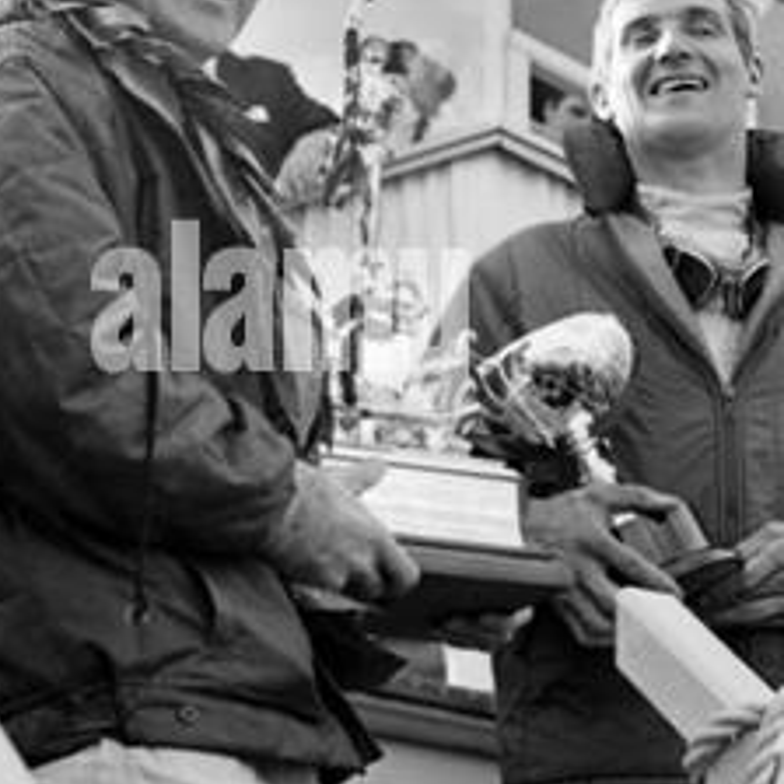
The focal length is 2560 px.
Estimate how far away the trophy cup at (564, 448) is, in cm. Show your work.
Endpoints: (555, 320), (697, 606)
True span ≈ 28.7 cm
Apparent span = sqrt((697 - 555)^2 + (606 - 320)^2) = 319 px
Distance from the camera = focal length * true span / apparent span = 2560 * 28.7 / 319 = 230.3 cm
